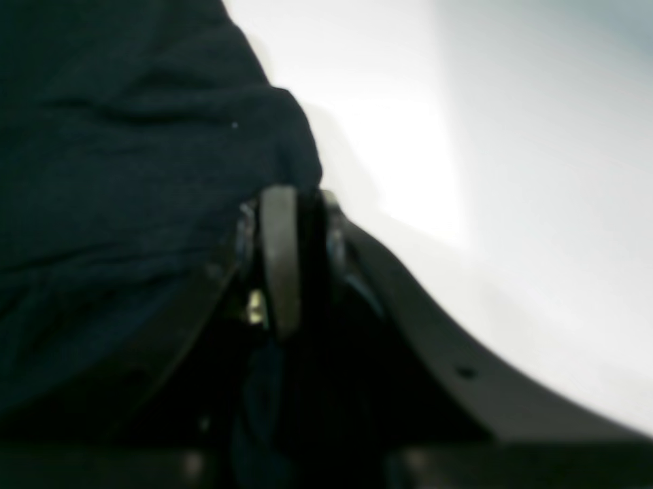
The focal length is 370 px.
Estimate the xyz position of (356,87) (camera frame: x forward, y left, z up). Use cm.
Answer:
(12.3, -0.9, 5.1)

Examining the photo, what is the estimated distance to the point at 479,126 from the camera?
11.9cm

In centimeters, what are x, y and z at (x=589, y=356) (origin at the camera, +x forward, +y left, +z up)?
(10.4, -7.1, -3.0)

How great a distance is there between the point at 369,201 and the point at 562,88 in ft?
0.23

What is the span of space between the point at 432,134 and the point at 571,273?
0.06m

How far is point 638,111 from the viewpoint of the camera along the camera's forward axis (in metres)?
0.12

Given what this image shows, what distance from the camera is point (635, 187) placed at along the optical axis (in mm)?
114

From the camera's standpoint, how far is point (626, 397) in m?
0.10

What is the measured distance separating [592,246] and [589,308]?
0.058 feet

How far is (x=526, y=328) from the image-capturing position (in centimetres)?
10.6

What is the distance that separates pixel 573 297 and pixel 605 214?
0.088 ft

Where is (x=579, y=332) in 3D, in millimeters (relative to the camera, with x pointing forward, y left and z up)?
(106, -69, -24)

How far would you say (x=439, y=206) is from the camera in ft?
0.37

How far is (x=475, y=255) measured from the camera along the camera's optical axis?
0.11 meters

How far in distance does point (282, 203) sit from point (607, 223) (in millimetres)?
94

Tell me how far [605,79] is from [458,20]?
1.97 inches

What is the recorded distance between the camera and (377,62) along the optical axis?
124 millimetres

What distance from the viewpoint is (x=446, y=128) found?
0.390 feet
